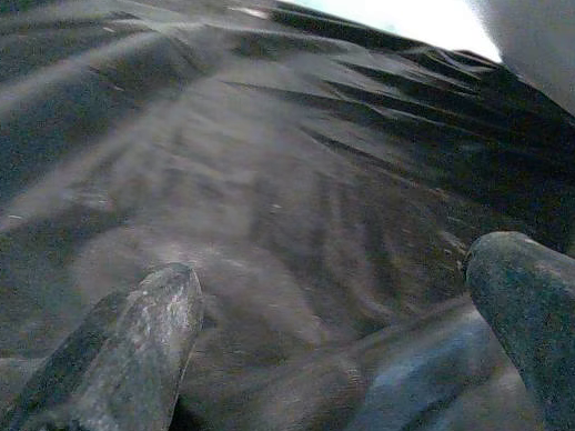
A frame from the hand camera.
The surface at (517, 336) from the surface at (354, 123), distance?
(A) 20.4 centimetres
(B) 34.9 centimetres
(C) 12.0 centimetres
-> A
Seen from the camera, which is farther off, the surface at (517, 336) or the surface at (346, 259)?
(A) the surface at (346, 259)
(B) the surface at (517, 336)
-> A
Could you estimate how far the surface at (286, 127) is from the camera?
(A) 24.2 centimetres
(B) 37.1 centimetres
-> A
